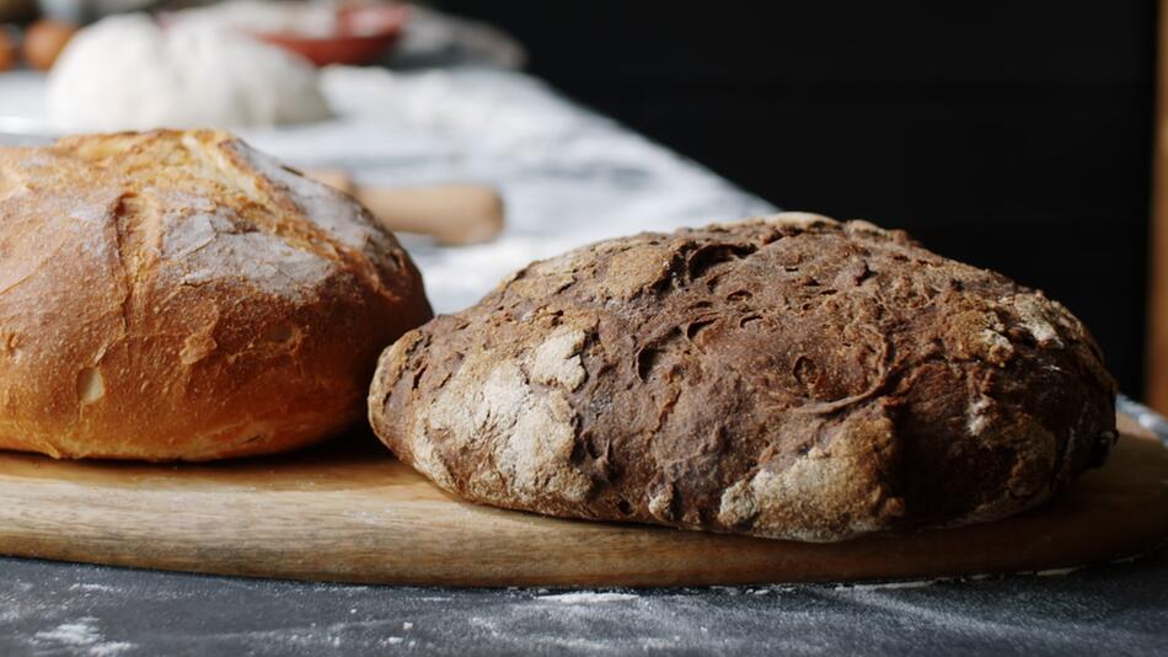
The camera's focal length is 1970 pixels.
How far off is the wooden rolling pin from whoever took this picture, in inches? Leave out the unit.
Answer: 41.4
Work out how long the dark rye bread loaf at [750, 385] is. I need it in inches. Leave out the unit.
Answer: 9.6
The white dough — depth, in inches? Leave out the unit.
Answer: 51.1
